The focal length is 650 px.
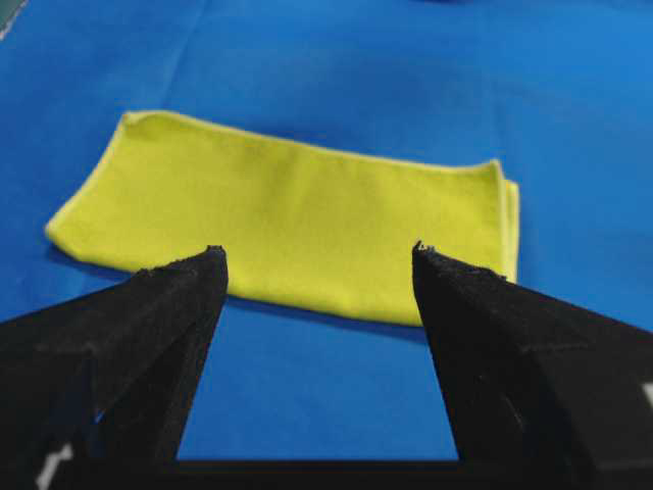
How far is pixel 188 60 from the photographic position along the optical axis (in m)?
0.54

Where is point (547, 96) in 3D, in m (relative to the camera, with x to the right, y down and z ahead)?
(0.185, -0.115, 0.514)

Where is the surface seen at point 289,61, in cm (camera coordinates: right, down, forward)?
(-2.1, -14.8, 53.6)

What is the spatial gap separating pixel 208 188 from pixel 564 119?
0.28 meters

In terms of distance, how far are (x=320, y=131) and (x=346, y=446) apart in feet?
0.80

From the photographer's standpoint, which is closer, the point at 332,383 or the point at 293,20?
the point at 332,383

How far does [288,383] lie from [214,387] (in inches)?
1.66

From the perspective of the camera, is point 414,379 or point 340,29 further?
point 340,29

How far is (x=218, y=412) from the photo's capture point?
36.5 cm

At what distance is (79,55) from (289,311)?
0.997 ft

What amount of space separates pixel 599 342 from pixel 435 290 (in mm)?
49

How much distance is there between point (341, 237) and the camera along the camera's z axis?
1.384ft

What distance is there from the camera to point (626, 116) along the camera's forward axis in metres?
0.50

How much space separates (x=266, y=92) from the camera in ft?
1.70

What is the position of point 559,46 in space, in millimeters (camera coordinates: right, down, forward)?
(207, -164, 547)

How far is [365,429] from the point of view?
359 mm

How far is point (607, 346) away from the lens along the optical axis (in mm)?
83

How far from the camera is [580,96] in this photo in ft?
1.69

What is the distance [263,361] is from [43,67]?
32.4cm

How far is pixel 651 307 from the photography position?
399 mm
